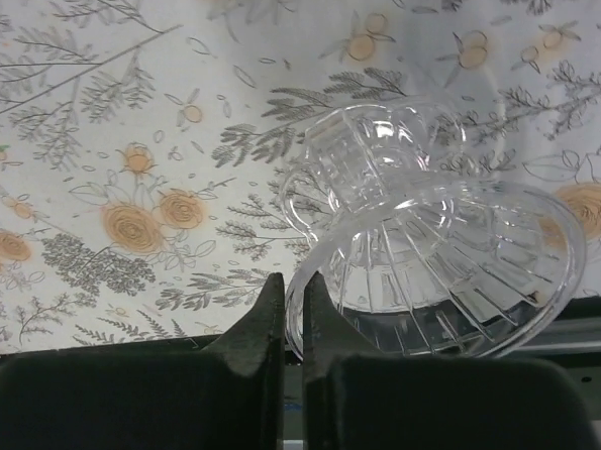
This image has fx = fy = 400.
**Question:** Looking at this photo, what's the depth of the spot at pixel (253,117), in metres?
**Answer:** Around 0.201 m.

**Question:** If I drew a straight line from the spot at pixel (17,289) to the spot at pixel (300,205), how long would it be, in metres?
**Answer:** My estimate is 0.253 m.

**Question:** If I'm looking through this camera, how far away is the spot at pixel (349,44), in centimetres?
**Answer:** Depth: 17.4 cm.

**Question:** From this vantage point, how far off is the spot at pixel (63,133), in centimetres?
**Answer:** About 22.2 cm from the camera.

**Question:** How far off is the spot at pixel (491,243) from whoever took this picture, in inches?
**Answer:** The spot at pixel (491,243) sits about 8.4 in away.

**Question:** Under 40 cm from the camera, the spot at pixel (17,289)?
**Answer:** Yes.

